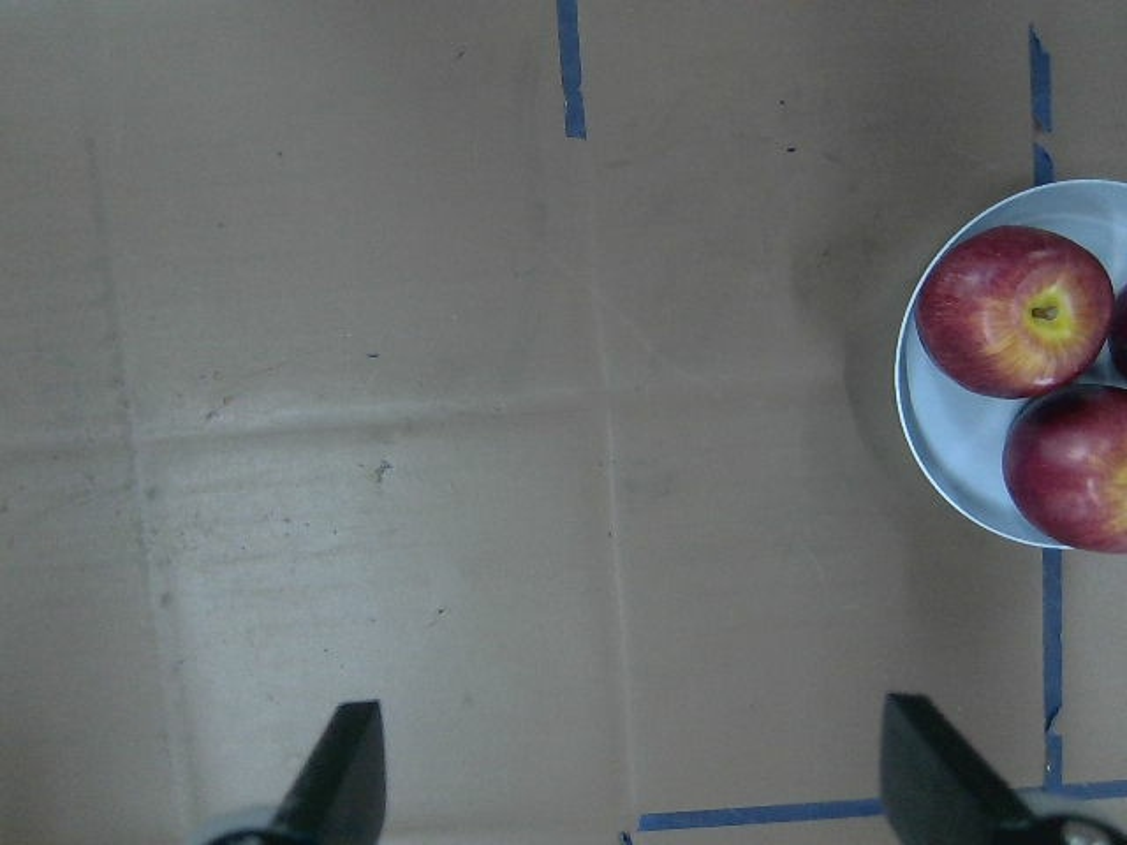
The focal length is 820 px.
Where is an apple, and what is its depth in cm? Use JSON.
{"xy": [1015, 307], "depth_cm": 35.1}
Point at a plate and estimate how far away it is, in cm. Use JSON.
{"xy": [957, 426], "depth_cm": 41.7}
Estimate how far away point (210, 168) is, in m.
0.419
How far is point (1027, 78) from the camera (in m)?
0.410
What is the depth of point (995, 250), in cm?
35.8
